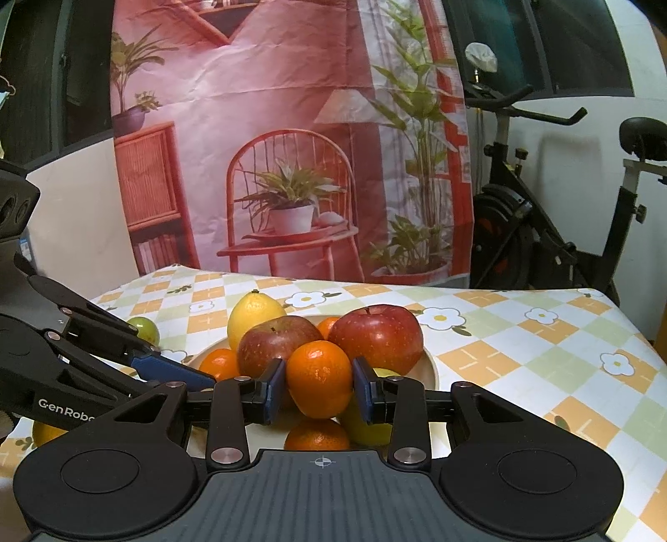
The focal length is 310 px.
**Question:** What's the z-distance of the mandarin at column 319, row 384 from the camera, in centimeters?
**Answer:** 13

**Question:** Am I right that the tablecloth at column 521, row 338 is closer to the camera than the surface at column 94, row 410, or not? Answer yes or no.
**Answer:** no

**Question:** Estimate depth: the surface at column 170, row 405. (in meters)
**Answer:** 0.08

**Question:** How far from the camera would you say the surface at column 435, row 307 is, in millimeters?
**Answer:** 345

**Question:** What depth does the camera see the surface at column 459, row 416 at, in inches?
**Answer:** 3

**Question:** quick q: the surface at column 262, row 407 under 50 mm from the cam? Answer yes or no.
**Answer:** no

